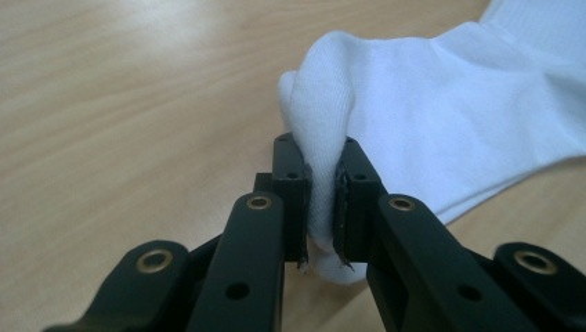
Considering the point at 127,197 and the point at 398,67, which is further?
the point at 398,67

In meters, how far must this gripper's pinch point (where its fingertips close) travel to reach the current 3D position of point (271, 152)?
0.033

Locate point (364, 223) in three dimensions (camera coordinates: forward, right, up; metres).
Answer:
(0.082, 0.019, -0.016)

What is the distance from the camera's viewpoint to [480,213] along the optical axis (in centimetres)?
12.5

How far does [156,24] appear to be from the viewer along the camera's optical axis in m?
0.172

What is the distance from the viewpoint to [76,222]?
4.71 inches

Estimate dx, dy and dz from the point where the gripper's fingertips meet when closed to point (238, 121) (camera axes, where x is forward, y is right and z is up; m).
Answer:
(0.033, -0.036, 0.024)

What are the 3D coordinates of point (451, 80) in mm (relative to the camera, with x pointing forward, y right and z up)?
(146, 77, 42)

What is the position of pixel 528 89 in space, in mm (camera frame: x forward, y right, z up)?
(144, 114, 37)

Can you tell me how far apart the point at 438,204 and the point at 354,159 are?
45 millimetres

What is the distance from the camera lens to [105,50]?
0.529 ft

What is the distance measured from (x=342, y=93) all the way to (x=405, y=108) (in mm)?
46

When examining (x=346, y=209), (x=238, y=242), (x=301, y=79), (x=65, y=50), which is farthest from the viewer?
(x=65, y=50)

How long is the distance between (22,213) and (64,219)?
0.056 ft

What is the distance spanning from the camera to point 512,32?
0.166 meters

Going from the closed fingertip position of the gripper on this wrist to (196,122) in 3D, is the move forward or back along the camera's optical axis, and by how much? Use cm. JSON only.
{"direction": "forward", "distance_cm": 3.1}

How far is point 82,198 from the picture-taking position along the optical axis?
0.407ft

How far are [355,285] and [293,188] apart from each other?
0.169 ft

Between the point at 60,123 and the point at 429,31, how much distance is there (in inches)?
8.04

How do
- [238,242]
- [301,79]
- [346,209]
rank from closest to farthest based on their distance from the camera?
[238,242]
[346,209]
[301,79]

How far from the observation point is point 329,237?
3.74 inches

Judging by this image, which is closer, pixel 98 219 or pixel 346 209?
pixel 346 209

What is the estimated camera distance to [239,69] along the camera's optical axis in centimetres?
15.9

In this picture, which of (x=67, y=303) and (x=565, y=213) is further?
(x=565, y=213)

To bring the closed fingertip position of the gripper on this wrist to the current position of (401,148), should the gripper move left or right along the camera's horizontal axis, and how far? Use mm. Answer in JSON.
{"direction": "right", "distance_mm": 35}

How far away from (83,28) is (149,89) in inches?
2.47

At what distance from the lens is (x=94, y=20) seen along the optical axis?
6.74 inches
